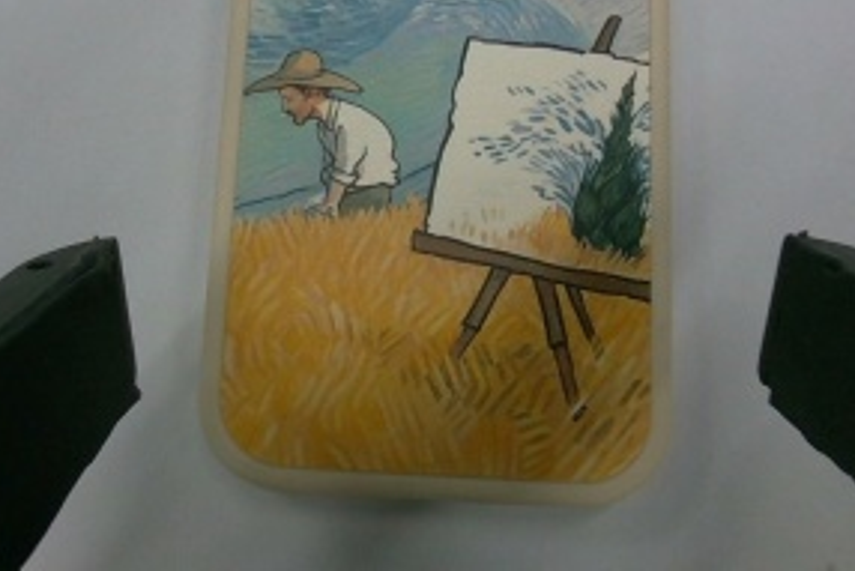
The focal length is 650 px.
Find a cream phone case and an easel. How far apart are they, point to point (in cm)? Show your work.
Cream phone case: at (440, 324), depth ~ 11.4 cm
Easel: at (578, 279), depth ~ 11.5 cm
Gap in the image plane ~ 2.6 cm
Depth gap = 11.5 - 11.4 = 0.1 cm
Straight-line distance = sqrt(gap in the image plane**2 + depth gap**2) = sqrt(2.6**2 + 0.1**2) = 2.6 cm
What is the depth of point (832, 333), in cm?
7.6
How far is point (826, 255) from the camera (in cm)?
7.6
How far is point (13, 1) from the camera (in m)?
0.136
